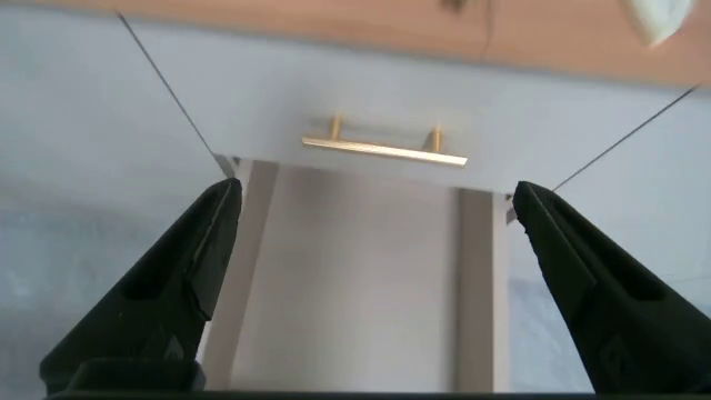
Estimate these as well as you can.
Measure the bar handle at 382,149 to the open drawer at 356,290, straight line. Answer: 30.1 centimeters.
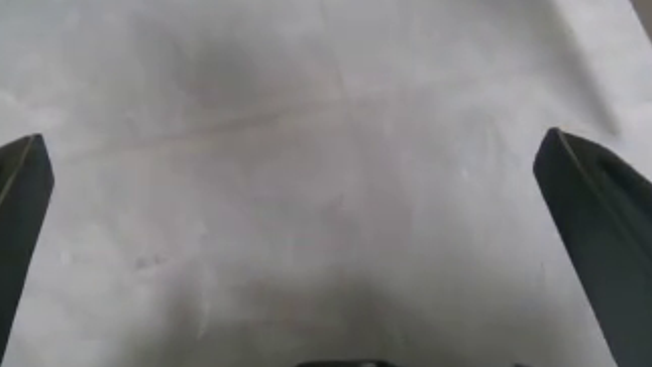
Measure the grey tiled floor at 271,117 to the point at 424,238, straight line. Answer: 22.0 centimeters.
